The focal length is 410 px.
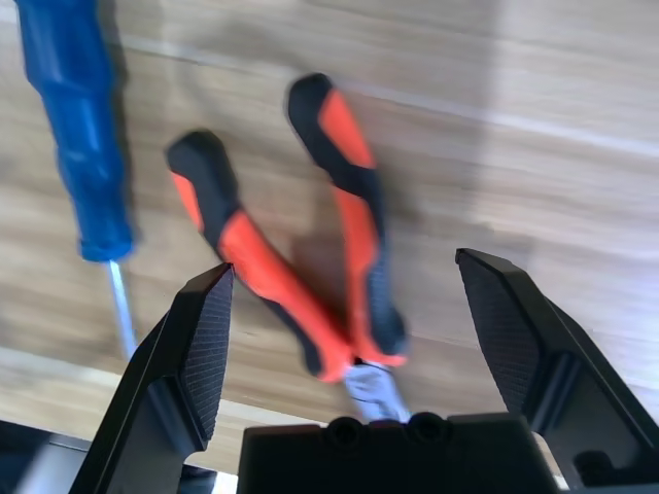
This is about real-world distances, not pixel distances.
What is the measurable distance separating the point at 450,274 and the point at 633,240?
0.189ft

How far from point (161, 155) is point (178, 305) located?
0.066 metres

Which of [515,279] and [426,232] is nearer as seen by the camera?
[515,279]

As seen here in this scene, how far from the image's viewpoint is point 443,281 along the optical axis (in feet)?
0.473

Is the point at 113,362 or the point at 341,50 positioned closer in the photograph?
the point at 341,50

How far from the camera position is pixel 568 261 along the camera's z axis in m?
0.134

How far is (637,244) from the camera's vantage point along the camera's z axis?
129 mm

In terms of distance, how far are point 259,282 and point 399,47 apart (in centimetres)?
8.6

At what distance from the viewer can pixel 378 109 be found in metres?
0.123

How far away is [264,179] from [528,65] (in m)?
0.086

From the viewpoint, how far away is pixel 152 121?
0.136 meters

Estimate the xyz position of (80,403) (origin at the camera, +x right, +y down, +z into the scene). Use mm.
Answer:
(-123, 80, 204)

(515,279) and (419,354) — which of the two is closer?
(515,279)

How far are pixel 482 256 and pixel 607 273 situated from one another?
2.09 inches

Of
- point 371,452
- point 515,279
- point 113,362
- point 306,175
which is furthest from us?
point 113,362

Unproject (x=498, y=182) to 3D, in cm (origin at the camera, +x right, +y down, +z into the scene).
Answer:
(5.4, -2.0, 12.6)

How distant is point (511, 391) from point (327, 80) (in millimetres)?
95

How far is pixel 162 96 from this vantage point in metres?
0.132

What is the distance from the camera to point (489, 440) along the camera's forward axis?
62 mm

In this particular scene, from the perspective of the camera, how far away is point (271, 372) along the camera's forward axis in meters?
0.176

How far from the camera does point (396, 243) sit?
0.462ft

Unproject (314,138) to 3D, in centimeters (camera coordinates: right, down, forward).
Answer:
(-0.3, -3.2, 12.1)

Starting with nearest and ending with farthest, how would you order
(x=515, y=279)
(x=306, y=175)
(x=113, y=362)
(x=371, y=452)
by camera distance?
(x=371, y=452) < (x=515, y=279) < (x=306, y=175) < (x=113, y=362)
